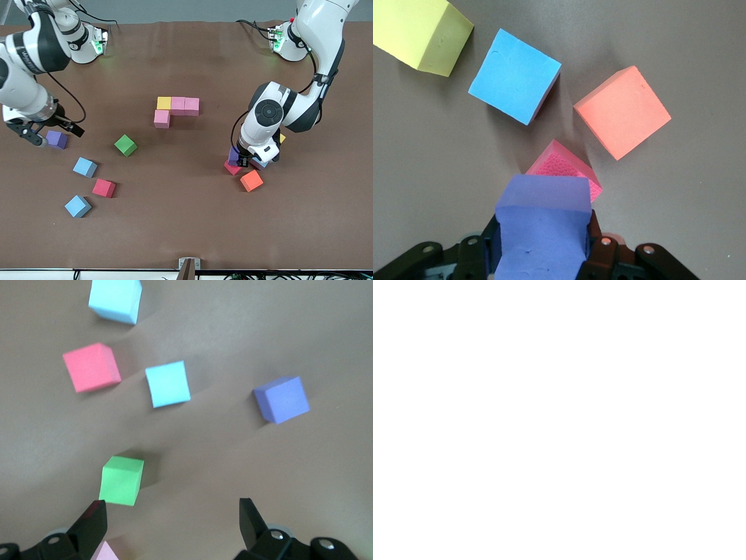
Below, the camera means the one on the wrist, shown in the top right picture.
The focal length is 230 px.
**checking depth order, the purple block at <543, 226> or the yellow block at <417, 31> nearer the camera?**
The purple block sits closer.

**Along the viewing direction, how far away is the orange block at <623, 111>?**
The orange block at <623, 111> sits about 20.4 centimeters away.

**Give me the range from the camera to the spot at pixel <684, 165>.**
27.6 centimeters.

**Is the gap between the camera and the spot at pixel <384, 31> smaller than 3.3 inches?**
no

